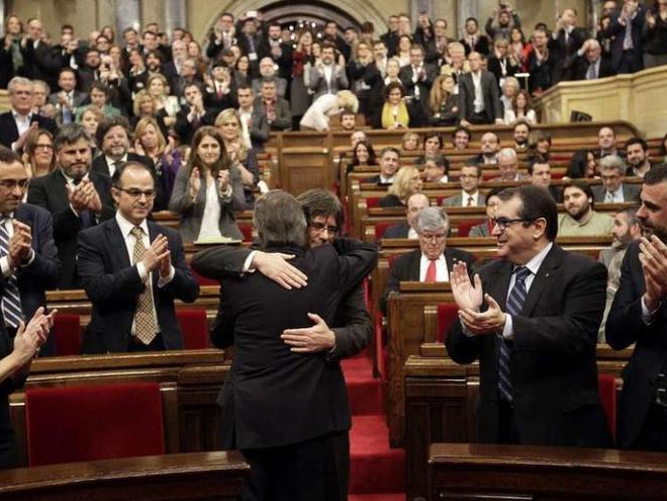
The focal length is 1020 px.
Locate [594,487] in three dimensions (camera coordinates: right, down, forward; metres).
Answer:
(0.54, 0.49, 2.13)

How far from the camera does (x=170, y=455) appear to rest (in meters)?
2.32

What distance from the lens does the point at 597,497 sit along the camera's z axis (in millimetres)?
2132

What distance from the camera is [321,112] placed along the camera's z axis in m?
10.8

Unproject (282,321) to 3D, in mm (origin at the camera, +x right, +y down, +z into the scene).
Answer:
(-129, 179, 2570)

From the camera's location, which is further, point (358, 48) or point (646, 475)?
point (358, 48)

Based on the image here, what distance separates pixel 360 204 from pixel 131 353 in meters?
4.02

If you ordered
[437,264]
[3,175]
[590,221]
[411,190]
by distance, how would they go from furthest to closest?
[411,190] → [590,221] → [437,264] → [3,175]

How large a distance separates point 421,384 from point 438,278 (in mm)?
1700

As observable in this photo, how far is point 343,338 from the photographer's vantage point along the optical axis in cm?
261

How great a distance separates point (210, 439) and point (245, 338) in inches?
28.7

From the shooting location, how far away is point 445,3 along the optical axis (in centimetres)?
1698

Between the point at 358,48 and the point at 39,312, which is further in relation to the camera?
the point at 358,48

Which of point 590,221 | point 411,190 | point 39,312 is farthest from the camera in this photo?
point 411,190

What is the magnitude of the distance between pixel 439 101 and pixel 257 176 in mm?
4661

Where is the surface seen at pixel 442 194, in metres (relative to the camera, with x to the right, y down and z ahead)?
(0.81, -0.41, 7.56)

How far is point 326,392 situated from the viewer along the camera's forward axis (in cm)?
262

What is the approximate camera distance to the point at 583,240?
539cm

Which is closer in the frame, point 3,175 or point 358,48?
point 3,175

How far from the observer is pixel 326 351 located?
2.60 m

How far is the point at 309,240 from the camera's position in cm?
282

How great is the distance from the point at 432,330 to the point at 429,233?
86 centimetres

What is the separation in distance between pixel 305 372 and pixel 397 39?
1055 cm
